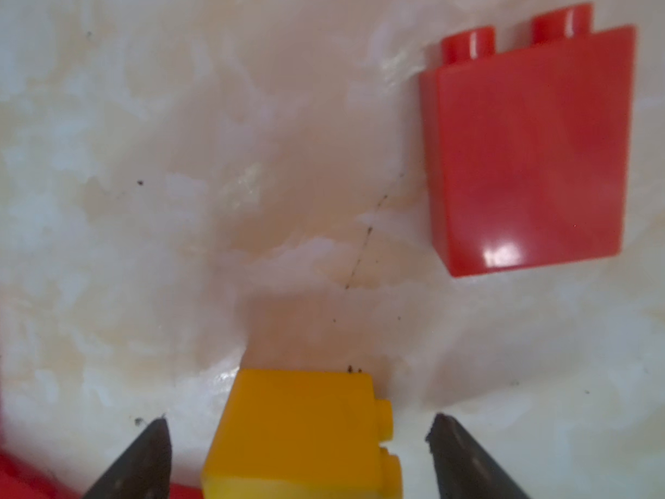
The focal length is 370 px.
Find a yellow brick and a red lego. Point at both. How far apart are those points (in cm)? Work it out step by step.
Yellow brick: pixel (301, 479), depth ~ 7.5 cm
Red lego: pixel (526, 114), depth ~ 6.5 cm
Gap across the image ~ 7.8 cm
Depth gap = 7.5 - 6.5 = 1.0 cm
Distance = sqrt(gap across the image**2 + depth gap**2) = sqrt(7.8**2 + 1.0**2) = 7.9 cm
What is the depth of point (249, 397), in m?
0.094
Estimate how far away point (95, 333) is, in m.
0.108
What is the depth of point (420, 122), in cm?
8.1
